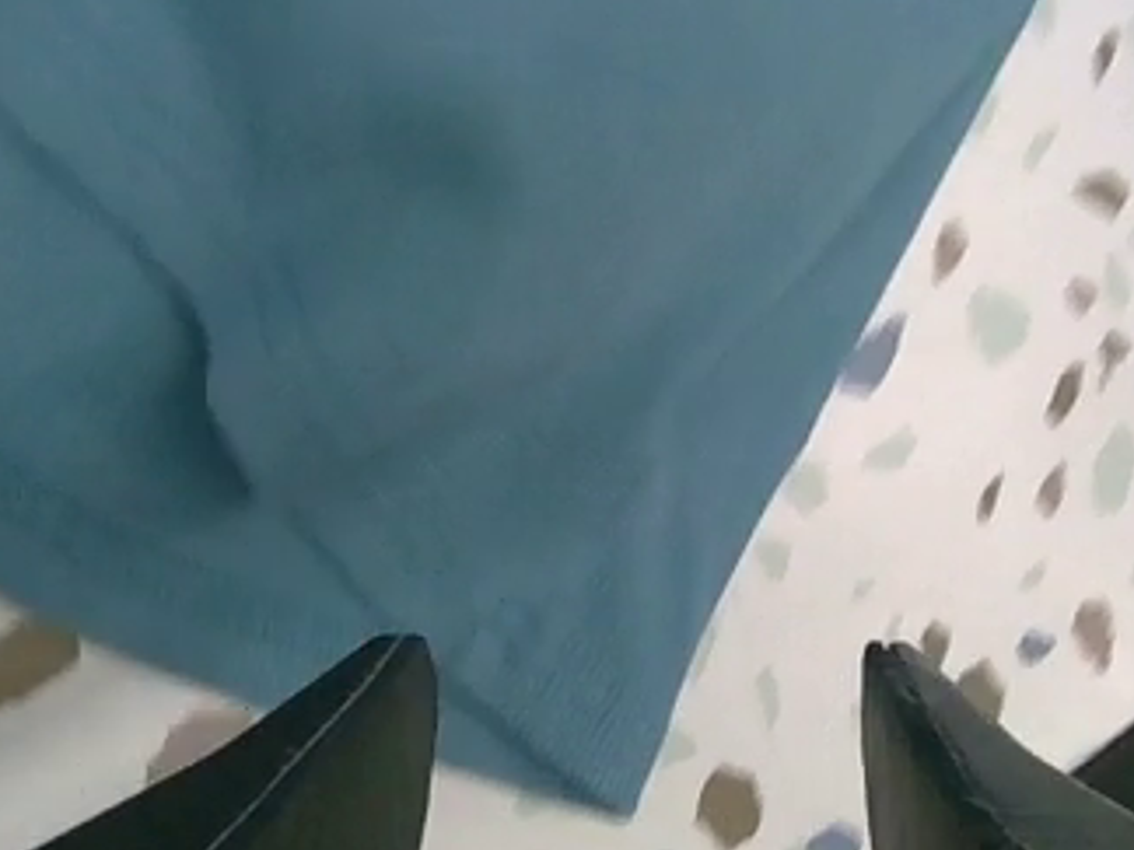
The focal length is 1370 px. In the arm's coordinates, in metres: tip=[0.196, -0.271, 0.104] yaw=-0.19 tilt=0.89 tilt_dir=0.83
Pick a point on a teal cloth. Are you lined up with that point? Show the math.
Teal cloth: pixel (288, 106)
Going straight down, the gripper lands at: (353, 531)
Gap right in the image ≈ -0.009 m
Gap up in the image ≈ 0.068 m
Image right, in the arm's axes = (cos(yaw), sin(yaw)) = (cos(-0.19), sin(-0.19)) = (0.982, -0.189)
Image up, in the arm's axes = (-sin(yaw), cos(yaw)) = (0.189, 0.982)
Move = gap right × image right + gap up × image up = -0.009 × (0.982, -0.189) + 0.068 × (0.189, 0.982) = (0.004, 0.068) m
Target = tip + move = (0.196, -0.271) + (0.004, 0.068) = (0.200, -0.203) m
Length of the move = √(0.004² + 0.068²) = 0.068 m
Lined up (within 0.02 m)? 0.068 ≥ 0.02, so no
